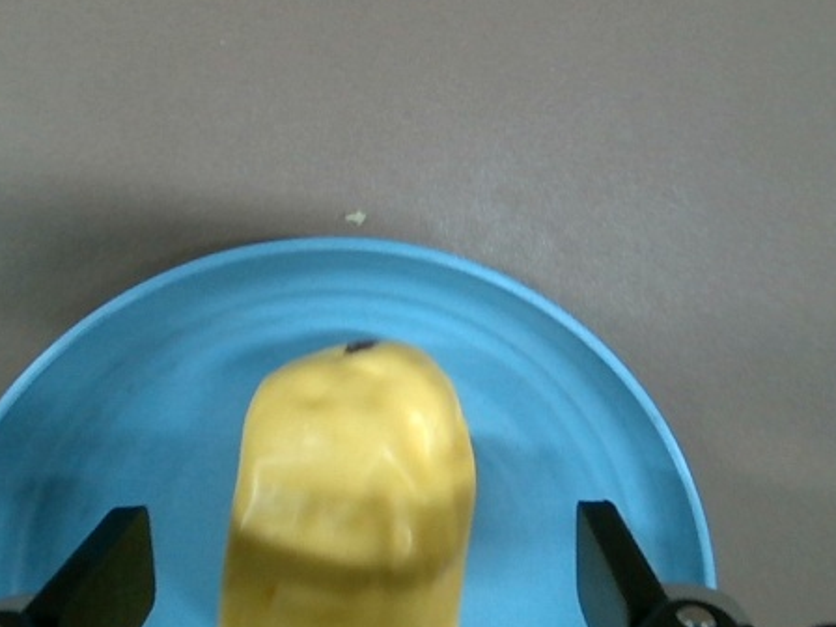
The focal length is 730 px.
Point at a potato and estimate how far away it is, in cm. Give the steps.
Position in the image: (353, 540)
Edge pixels: (231, 513), (469, 541)
Span in pixels = √((469 − 231)² + (541 − 513)²) = 240 px
True span ≈ 5.3 cm
Depth = focal length × true span ÷ span in pixels = 730 × 5.3 ÷ 240 = 16.1 cm
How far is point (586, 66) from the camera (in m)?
0.202
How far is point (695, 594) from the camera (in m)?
0.170
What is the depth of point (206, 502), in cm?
18.7
